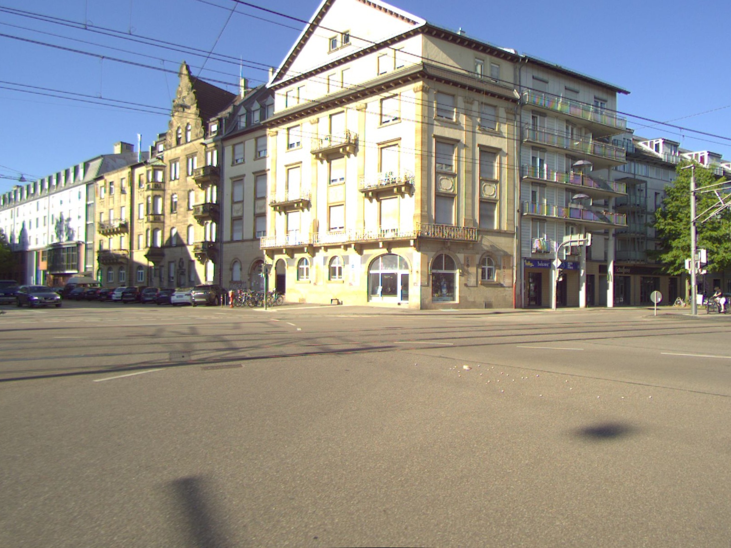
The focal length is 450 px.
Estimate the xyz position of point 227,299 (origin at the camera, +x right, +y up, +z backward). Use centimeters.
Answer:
(-1117, -200, -3714)

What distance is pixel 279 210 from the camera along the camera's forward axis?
3933 centimetres

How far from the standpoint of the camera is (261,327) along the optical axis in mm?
13915

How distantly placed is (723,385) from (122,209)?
6259cm

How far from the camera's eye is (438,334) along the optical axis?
1192 cm

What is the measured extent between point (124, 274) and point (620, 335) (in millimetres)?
57902

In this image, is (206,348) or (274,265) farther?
(274,265)

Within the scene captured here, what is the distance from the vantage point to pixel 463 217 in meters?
31.9

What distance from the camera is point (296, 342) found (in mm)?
10008

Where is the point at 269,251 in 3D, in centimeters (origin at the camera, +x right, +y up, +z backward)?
(-832, 189, -3979)

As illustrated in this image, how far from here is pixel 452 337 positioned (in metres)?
11.1

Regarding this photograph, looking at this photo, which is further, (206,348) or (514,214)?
(514,214)

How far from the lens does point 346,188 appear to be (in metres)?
34.5

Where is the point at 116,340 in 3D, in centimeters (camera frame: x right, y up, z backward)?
(-556, -144, -1031)

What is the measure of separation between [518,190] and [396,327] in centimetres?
2508

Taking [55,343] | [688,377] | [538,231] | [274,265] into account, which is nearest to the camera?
[688,377]

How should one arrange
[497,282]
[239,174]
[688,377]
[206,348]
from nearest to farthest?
[688,377], [206,348], [497,282], [239,174]

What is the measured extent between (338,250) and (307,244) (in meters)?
3.06

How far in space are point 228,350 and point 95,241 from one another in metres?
64.4

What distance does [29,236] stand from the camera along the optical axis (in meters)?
80.5

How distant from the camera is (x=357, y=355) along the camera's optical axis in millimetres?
8318

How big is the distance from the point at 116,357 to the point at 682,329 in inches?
588
